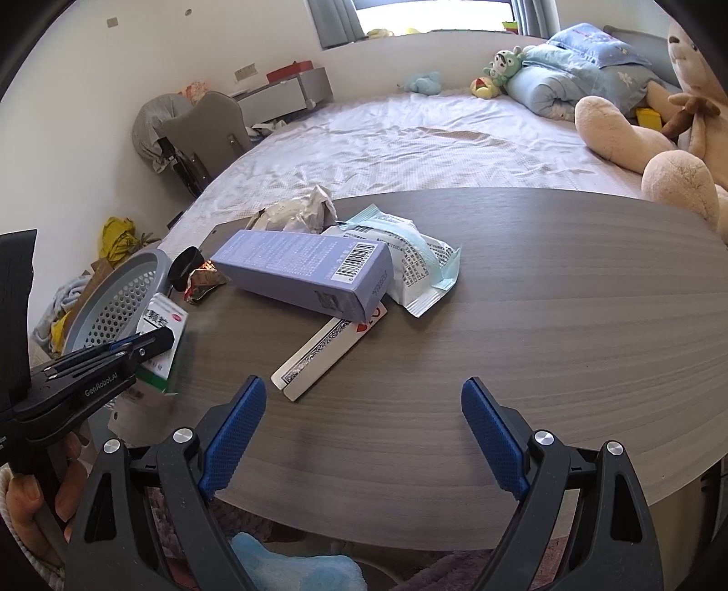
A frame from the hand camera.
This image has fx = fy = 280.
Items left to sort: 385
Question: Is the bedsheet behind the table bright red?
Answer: No, the bedsheet behind the table is white.

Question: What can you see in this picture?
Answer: I see a wooden table with boxes and crinkled packets on it, a gripper holding a small box over a grey basket on the left, and a bed with plush toys behind.

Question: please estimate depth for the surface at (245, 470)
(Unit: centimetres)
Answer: about 13.8 centimetres

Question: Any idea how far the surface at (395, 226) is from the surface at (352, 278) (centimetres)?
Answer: about 6.7 centimetres

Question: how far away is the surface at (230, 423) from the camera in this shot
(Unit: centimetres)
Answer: about 7.9 centimetres

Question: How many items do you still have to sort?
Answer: I still have 385 items to sort.

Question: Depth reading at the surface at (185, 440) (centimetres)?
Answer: about 6.3 centimetres

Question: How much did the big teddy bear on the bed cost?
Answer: I can't tell its price from a photo.

